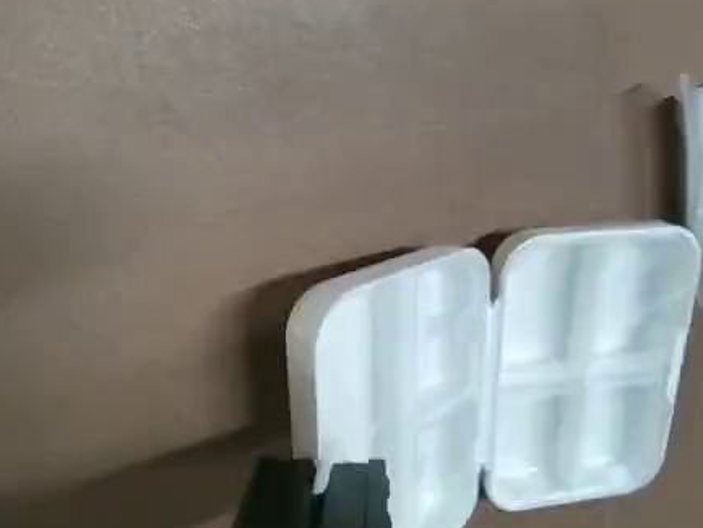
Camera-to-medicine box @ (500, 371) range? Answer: 0.223 meters.
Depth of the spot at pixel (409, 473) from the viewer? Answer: 0.202 meters.
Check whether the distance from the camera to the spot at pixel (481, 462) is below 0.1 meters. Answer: No.
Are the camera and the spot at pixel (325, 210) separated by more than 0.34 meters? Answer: No.
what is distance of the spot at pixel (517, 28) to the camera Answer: 0.210 meters.
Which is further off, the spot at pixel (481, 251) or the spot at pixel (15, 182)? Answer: The spot at pixel (481, 251).
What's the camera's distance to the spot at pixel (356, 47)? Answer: 0.186 meters.
